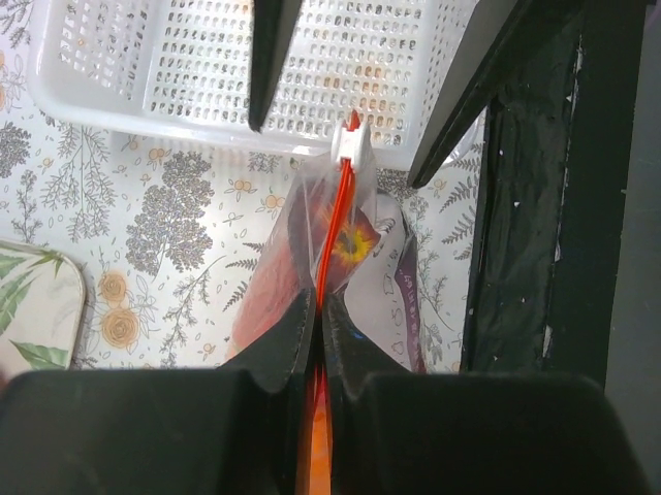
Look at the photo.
Of the two, pixel 183,365 and pixel 403,378, the one nearest the camera is pixel 403,378.
The Euclidean distance from pixel 255,58 to pixel 73,344 measures 377mm.
A string stretched from pixel 183,365 to pixel 530,393 would measure 408mm.
The estimated depth of pixel 602,210 from the camera is 372mm.
Pixel 255,58 lies at roughly 129mm from the camera.
